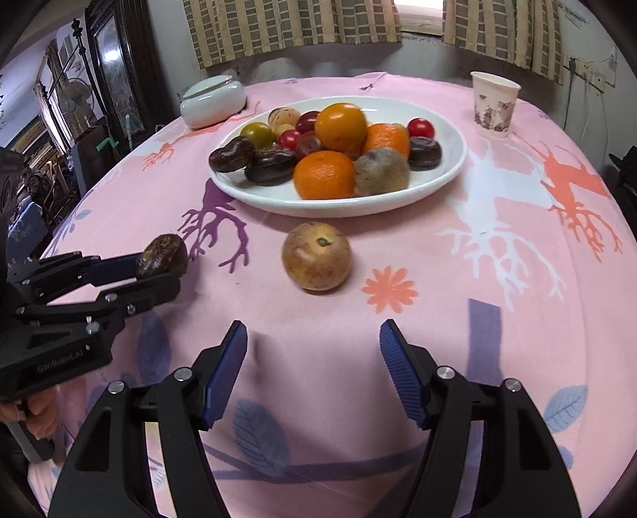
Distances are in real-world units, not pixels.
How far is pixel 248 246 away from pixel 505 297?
0.182 metres

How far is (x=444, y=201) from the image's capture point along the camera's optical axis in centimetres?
18.2

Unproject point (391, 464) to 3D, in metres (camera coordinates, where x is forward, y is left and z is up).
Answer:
(0.082, -0.034, -0.095)

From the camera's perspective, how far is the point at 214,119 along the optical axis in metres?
0.391

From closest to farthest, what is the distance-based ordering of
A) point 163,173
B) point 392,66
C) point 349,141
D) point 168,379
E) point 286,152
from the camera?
point 168,379
point 349,141
point 286,152
point 163,173
point 392,66

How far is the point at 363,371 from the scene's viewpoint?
115 mm

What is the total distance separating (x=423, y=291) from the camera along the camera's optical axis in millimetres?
137

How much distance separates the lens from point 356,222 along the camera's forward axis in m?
0.180

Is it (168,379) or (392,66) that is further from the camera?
(392,66)

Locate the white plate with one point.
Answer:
(444, 175)

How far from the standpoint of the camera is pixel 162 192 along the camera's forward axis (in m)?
0.259

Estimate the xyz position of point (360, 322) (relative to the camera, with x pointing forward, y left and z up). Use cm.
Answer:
(13.2, -2.3, -3.5)

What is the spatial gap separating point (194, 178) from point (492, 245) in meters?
0.308

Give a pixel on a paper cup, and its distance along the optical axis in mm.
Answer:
[494,104], 211 mm

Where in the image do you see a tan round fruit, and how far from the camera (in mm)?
(317, 256), 133 mm

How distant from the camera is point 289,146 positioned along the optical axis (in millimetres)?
224

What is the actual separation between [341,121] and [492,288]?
0.150m

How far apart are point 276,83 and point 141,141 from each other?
4.006ft

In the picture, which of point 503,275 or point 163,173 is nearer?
point 503,275

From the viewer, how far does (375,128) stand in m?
0.170
